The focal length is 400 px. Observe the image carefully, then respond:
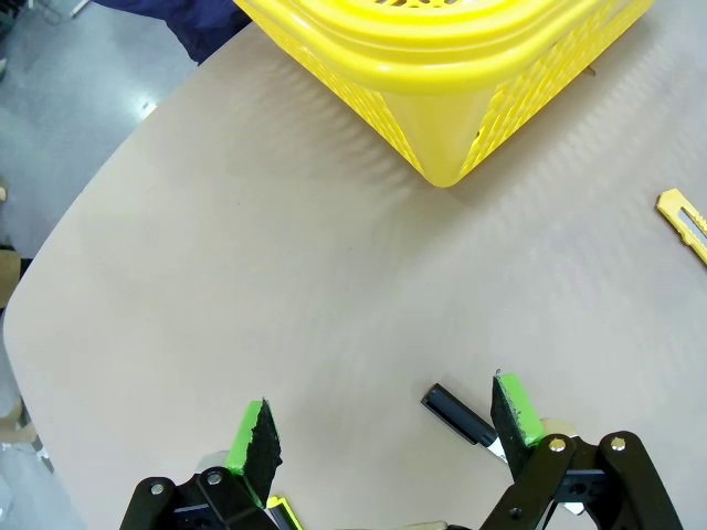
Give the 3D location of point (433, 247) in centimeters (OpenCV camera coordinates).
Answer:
(4.8, -2.2, 24.8)

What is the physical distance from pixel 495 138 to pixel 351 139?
0.10 metres

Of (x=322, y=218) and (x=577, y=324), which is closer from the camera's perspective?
(x=577, y=324)

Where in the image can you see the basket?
(464, 66)

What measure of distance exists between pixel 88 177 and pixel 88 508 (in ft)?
5.56

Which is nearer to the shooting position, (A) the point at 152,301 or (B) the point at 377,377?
(B) the point at 377,377

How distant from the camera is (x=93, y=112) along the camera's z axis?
1.56 meters

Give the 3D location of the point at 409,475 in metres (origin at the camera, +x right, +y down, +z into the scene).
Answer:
(0.033, 0.124, 0.234)

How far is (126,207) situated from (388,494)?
12.09 inches

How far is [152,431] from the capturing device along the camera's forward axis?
0.27m

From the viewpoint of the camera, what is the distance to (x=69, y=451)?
0.29 metres

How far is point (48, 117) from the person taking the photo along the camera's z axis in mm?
1663

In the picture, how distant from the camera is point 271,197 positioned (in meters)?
0.27

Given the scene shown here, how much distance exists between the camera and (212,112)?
29.4cm

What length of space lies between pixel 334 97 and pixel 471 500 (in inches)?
11.67

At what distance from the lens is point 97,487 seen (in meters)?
0.28

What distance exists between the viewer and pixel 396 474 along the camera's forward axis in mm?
236

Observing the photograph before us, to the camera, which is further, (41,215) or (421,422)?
(41,215)
